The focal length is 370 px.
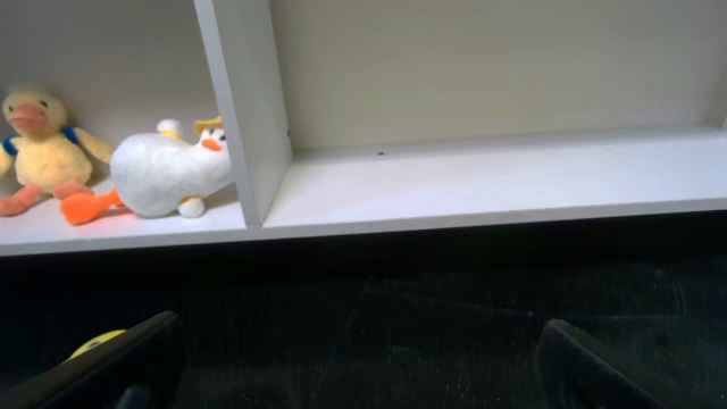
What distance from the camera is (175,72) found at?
0.413m

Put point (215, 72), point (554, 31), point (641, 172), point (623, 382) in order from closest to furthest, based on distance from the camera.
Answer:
1. point (623, 382)
2. point (215, 72)
3. point (641, 172)
4. point (554, 31)

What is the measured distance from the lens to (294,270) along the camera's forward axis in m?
0.395

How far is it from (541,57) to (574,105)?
80 millimetres

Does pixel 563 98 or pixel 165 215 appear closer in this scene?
pixel 165 215

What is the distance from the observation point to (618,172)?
0.373 m

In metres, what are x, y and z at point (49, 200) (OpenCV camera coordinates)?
(-0.328, -0.008, 0.388)

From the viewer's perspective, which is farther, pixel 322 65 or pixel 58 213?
pixel 322 65

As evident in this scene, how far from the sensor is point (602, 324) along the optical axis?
0.983 feet

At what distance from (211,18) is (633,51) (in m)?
0.479

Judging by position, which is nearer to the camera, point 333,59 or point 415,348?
point 415,348

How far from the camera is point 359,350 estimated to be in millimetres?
298

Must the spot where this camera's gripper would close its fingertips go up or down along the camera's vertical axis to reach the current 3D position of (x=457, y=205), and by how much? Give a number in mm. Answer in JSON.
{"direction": "up", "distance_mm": 33}

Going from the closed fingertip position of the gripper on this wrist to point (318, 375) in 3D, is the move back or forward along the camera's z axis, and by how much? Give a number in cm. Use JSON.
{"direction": "forward", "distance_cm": 18.1}

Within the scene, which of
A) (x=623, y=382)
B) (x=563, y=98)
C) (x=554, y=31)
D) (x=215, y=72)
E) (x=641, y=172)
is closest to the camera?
(x=623, y=382)

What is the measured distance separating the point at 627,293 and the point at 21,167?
0.600 meters

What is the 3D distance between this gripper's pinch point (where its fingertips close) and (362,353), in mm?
213

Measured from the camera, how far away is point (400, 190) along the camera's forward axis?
1.207 ft

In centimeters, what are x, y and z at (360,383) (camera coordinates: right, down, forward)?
(-0.1, 12.8, 27.1)

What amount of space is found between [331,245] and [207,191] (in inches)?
5.87

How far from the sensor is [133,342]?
3.07 inches

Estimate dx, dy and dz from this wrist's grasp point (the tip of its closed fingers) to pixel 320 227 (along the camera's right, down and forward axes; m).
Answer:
(-0.035, -0.014, 0.219)

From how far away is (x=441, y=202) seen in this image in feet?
1.115

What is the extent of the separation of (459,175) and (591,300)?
0.165 metres

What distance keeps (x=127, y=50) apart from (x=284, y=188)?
0.753 ft

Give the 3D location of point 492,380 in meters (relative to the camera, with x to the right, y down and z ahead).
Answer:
(0.094, 0.123, 0.265)

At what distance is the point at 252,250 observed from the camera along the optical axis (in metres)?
0.431
